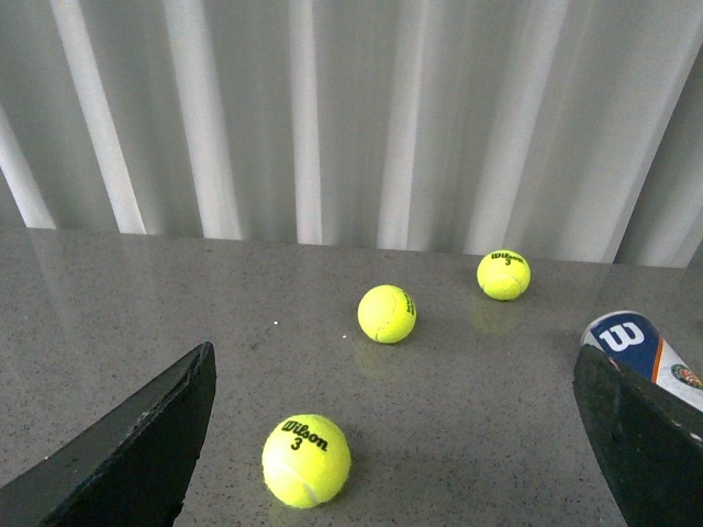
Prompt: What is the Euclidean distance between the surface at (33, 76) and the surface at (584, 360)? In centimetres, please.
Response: 77.2 cm

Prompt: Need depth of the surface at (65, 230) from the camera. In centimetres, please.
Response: 71.7 cm

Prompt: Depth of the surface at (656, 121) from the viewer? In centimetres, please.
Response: 58.4 cm

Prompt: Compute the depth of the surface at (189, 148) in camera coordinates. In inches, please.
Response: 25.6 in

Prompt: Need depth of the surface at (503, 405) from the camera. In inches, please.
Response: 17.4 in

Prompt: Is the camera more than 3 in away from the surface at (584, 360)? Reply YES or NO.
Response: YES

